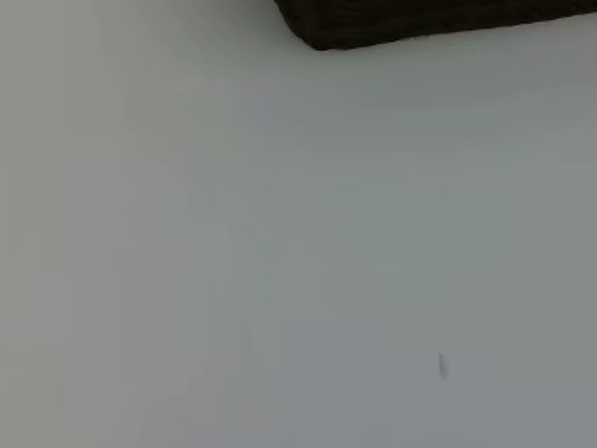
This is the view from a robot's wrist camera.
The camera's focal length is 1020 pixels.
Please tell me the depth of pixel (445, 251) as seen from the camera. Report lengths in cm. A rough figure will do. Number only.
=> 43
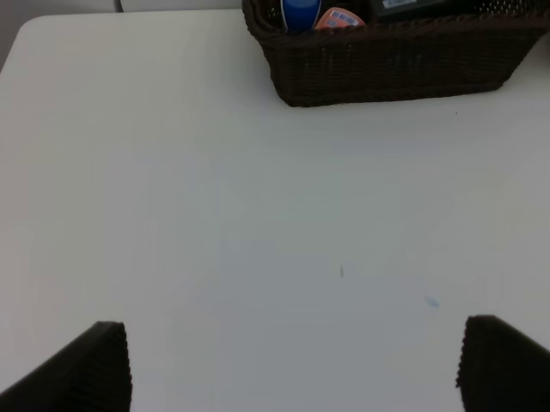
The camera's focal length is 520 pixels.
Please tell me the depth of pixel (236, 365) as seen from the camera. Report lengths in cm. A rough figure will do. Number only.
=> 36
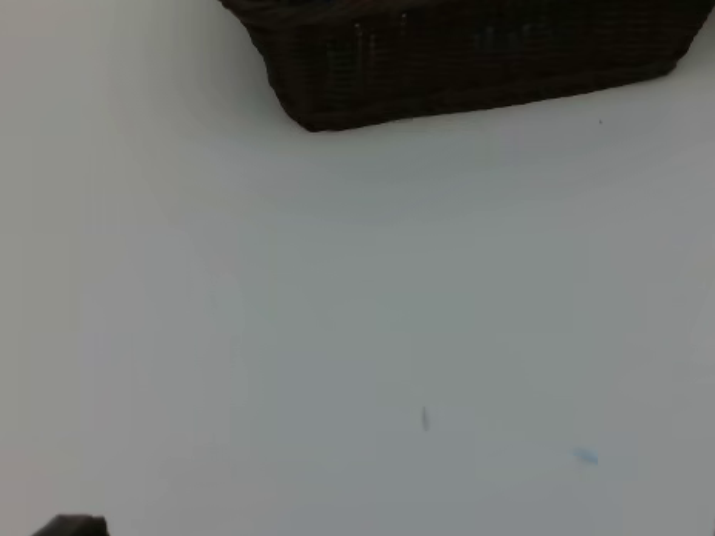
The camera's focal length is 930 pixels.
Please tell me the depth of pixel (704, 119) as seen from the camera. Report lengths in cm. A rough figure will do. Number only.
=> 51
